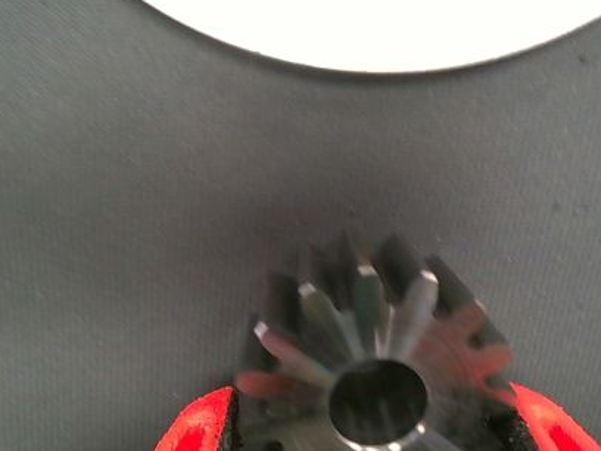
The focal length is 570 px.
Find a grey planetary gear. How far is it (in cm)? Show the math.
Location: (374, 357)
Edge pixels: (250, 340), (490, 418)
Apparent size = sqrt((490 - 250)^2 + (418 - 340)^2) = 252 px
True size ≈ 3.8 cm
Depth = focal length * true size / apparent size = 570 * 3.8 / 252 = 8.6 cm
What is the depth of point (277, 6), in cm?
8.5
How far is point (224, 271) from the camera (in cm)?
10.4
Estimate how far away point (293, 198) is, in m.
0.101
